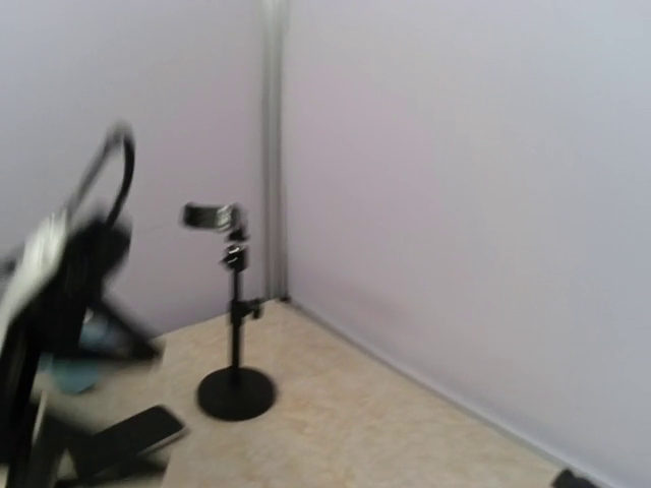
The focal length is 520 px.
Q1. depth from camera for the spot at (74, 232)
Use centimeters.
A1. approximately 23.1 cm

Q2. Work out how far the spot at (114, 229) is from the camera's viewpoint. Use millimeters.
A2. approximately 251 mm

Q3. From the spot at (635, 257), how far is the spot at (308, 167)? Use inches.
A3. approximately 22.4 in

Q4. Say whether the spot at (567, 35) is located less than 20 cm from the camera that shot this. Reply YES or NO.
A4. NO

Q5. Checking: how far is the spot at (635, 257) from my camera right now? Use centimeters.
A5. approximately 50.0 cm

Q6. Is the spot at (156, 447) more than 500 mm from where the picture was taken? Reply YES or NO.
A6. YES

